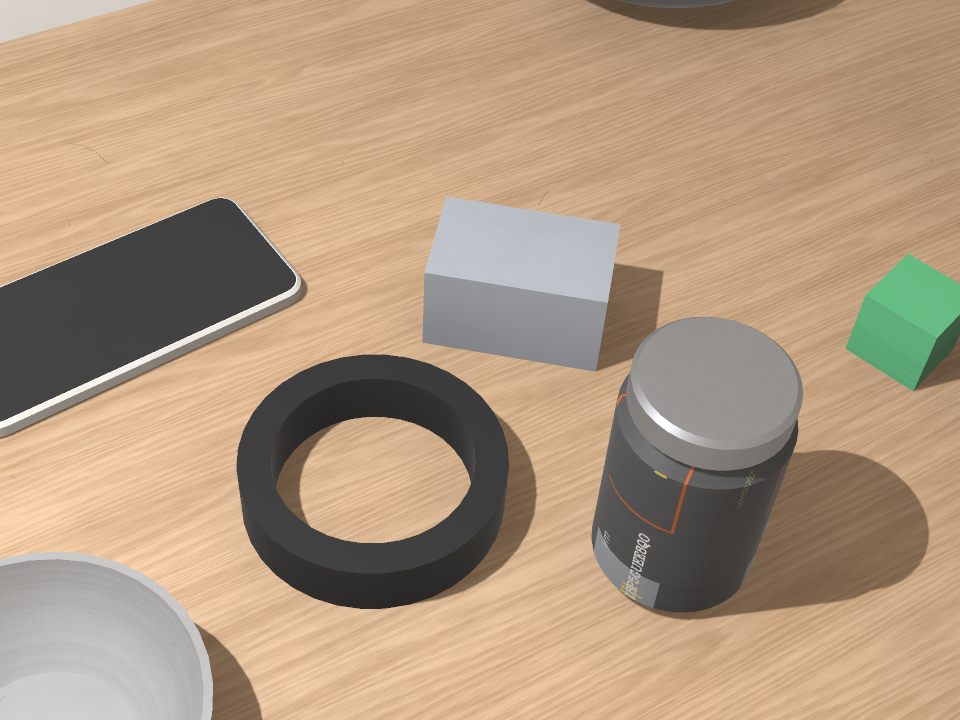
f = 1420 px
From the lens, the jar @ (695, 462) is about 45 centimetres away.
From the lens, the spot at (438, 375) is about 56 centimetres away.
From the lens, the block @ (519, 283) is about 56 centimetres away.
From the lens, the spot at (51, 502) is about 54 centimetres away.
From the lens, the spot at (328, 2) is about 75 centimetres away.
From the lens, the spot at (495, 354) is about 60 centimetres away.
